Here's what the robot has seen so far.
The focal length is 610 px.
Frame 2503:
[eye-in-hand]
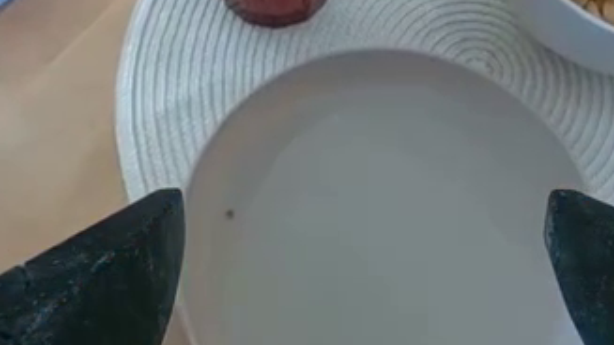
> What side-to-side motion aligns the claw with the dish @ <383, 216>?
Right 2.2 centimeters
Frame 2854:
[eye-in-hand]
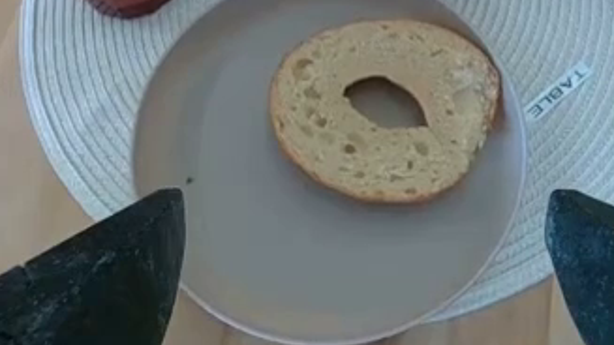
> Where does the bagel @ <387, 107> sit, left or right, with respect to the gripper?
Right
